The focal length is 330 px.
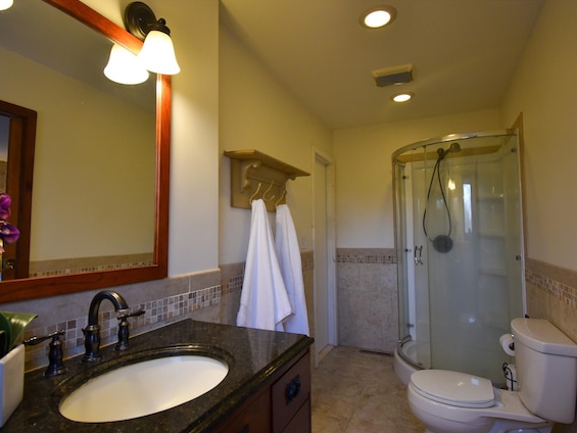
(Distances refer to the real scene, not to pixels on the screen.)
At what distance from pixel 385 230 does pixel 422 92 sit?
1333mm

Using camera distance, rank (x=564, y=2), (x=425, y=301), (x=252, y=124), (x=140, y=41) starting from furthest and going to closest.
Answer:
(x=425, y=301) > (x=252, y=124) > (x=564, y=2) > (x=140, y=41)

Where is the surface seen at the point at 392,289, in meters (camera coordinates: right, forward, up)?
(1.04, 3.33, -0.73)

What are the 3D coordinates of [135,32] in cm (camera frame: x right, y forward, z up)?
(-54, 116, 65)

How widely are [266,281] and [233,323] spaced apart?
1.01ft

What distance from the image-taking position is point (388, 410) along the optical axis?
7.46ft

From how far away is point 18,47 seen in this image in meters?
0.84

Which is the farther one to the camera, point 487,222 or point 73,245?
point 487,222

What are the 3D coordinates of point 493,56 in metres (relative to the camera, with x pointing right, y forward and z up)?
(1.32, 2.16, 1.03)

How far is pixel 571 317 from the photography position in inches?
55.8

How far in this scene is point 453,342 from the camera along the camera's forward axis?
2.49m

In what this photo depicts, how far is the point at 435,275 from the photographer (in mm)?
2638

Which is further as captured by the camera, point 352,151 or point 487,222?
point 352,151

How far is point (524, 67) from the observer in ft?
6.88

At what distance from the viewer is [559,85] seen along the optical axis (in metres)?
1.51

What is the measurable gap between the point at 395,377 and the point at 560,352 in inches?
64.4

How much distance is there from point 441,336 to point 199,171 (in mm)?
2209

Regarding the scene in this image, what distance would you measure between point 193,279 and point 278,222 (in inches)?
32.4

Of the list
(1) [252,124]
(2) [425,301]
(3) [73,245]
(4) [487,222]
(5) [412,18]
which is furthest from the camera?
(2) [425,301]

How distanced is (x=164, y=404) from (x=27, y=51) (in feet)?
3.40

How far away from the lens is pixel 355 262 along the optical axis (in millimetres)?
3470

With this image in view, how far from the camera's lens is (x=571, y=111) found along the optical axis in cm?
138

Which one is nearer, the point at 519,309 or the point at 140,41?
the point at 140,41
